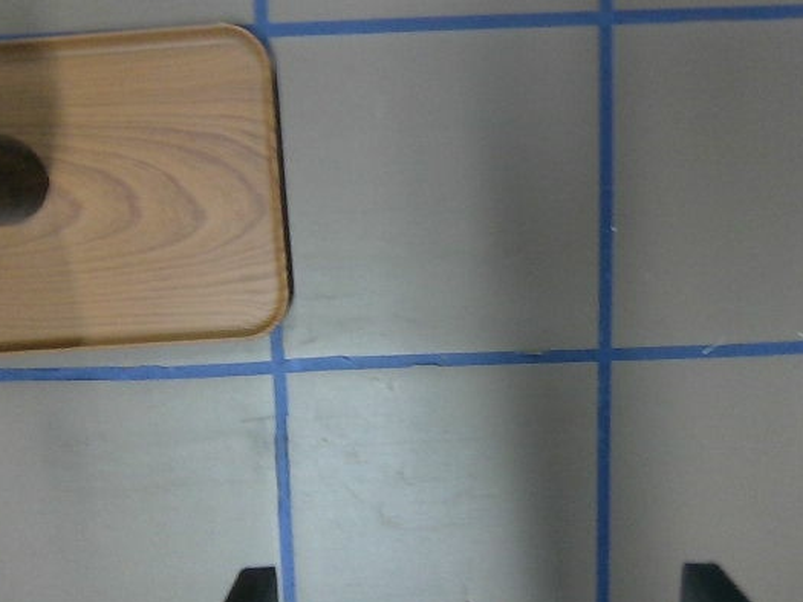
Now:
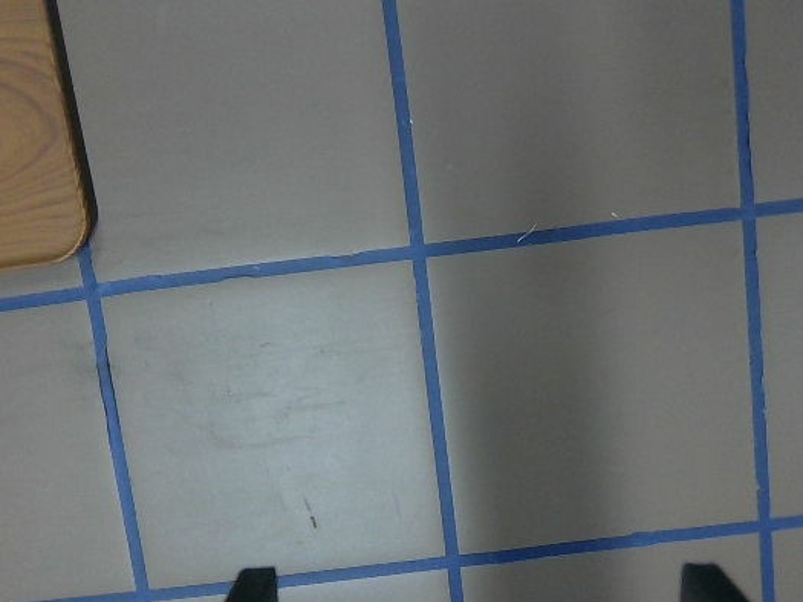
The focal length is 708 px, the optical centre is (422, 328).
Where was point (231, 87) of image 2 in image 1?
[439, 181]
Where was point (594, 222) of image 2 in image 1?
[780, 341]
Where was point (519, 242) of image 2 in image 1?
[704, 353]
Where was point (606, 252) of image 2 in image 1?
[788, 372]
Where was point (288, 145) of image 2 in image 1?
[488, 242]
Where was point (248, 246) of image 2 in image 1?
[438, 336]
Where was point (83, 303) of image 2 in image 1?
[269, 377]
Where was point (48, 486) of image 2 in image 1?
[213, 550]
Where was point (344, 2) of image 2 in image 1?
[560, 108]
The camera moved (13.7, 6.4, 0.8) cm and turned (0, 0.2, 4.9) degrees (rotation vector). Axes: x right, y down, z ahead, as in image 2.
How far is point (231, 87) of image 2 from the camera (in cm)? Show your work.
Match in image 1: (439, 181)
Lens distortion: small
With the camera's turn undone = (439, 181) rotated by (0, -0.2, -4.9) degrees = (424, 180)
Shift in x = 424 - 231 = 193 px
Pixels from centre = 424 - 422 = 2 px
Depth = (focal length × move right - pixels from centre × move ahead) / shift = (708 × 13.7 - 2 × 0.8) / 193 = (9699.6 - 1.6) / 193 = 9698 / 193 = 50.2 cm
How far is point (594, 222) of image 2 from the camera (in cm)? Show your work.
Match in image 1: (780, 341)
Lens distortion: small
With the camera's turn undone = (780, 341) rotated by (0, -0.2, -4.9) degrees = (777, 311)
Shift in x = 777 - 594 = 183 px
Pixels from centre = 777 - 422 = 355 px
Depth = (focal length × move right - pixels from centre × move ahead) / shift = (708 × 13.7 - 355 × 0.8) / 183 = (9699.6 - 284) / 183 = 9415.6 / 183 = 51.5 cm
